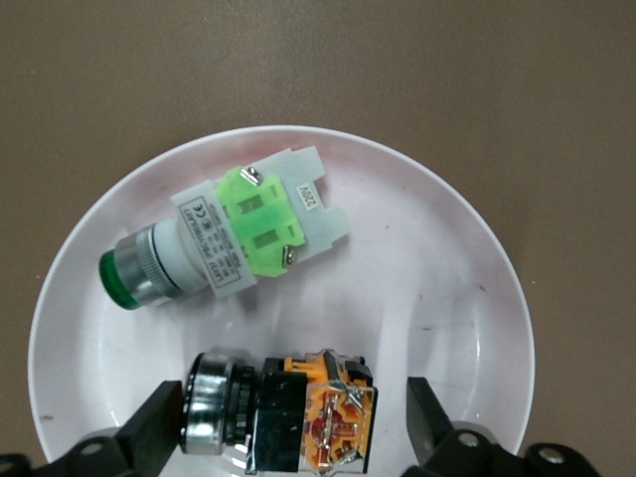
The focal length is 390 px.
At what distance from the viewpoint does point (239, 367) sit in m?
0.143

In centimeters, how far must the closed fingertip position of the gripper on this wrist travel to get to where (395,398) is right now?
4.2

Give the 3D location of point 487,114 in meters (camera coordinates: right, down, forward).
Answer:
(0.064, -0.050, 0.148)

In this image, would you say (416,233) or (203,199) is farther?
(416,233)

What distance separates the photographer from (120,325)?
15.2cm

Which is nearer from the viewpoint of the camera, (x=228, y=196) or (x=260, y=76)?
(x=228, y=196)

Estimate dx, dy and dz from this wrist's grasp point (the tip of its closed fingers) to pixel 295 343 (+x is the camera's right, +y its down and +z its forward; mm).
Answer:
(0, -21, -8)

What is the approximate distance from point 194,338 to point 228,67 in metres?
0.106

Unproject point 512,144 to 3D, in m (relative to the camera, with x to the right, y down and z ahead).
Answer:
(0.075, -0.038, 0.150)

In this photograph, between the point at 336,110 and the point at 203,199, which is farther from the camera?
the point at 336,110

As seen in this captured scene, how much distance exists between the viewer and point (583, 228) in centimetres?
15.4

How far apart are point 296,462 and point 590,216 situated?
0.147 metres

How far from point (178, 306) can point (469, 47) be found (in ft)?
0.494

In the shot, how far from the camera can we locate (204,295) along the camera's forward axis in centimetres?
15.3

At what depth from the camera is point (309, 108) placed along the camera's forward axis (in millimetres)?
146

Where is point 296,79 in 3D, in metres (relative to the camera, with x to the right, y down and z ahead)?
(-0.009, -0.061, 0.145)

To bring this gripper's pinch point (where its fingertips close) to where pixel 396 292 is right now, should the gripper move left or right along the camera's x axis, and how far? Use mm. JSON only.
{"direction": "right", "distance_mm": 40}

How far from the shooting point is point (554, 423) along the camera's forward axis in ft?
0.538

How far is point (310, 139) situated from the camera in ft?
0.432

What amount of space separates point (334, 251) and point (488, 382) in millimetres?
83

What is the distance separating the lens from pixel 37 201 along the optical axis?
0.483ft

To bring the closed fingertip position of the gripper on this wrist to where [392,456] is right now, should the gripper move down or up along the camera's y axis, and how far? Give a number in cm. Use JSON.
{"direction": "down", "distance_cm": 2.9}

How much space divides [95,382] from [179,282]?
0.067 m

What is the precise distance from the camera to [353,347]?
0.516ft

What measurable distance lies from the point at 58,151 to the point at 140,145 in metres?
0.031
